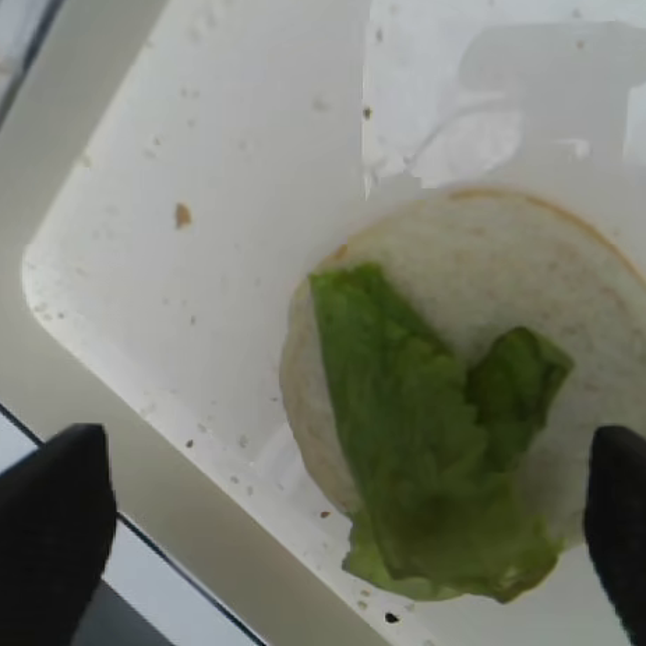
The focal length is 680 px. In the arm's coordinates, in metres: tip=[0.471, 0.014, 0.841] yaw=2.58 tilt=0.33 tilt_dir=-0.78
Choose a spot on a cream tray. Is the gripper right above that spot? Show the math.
Cream tray: at (180, 324)
Spot straight below the gripper: (383, 421)
Error right in the picture ≈ -0.070 m
Error up in the picture ≈ -0.001 m
Picture right, in the arm's axes = (cos(yaw), sin(yaw)) = (cos(2.58), sin(2.58)) = (-0.846, 0.533)
Picture up, in the arm's axes = (-sin(yaw), cos(yaw)) = (-0.533, -0.846)
Move = error right × picture right + error up × picture up = -0.070 × (-0.846, 0.533) + (-0.001) × (-0.533, -0.846) = (0.060, -0.036) m
Goal = tip + move = (0.471, 0.014) + (0.060, -0.036) = (0.531, -0.022) m
Distance to move = √(0.060² + (-0.036)²) = 0.070 m
Lined up (within 0.02 m)? 0.070 ≥ 0.02, so no
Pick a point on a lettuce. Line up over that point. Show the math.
Lettuce: at (417, 438)
Spot straight below the gripper: (383, 421)
Error right in the picture ≈ 0.007 m
Error up in the picture ≈ -0.003 m
Picture right, in the arm's axes = (cos(yaw), sin(yaw)) = (cos(2.58), sin(2.58)) = (-0.846, 0.533)
Picture up, in the arm's axes = (-sin(yaw), cos(yaw)) = (-0.533, -0.846)
Move = error right × picture right + error up × picture up = 0.007 × (-0.846, 0.533) + (-0.003) × (-0.533, -0.846) = (-0.004, 0.006) m
Goal = tip + move = (0.471, 0.014) + (-0.004, 0.006) = (0.467, 0.020) m
Distance to move = √((-0.004)² + 0.006²) = 0.007 m
Lined up before the move (within 0.02 m)? 0.007 < 0.02, so yes
